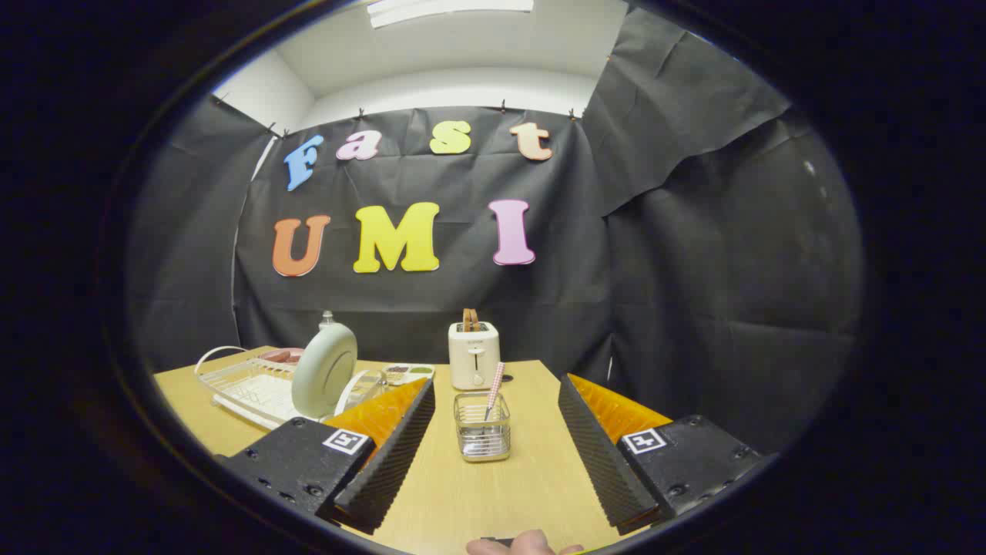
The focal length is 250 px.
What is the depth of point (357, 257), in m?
0.880
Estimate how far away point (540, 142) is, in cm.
100.3
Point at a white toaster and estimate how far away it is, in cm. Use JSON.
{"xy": [474, 345], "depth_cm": 55.4}
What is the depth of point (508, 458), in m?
0.271
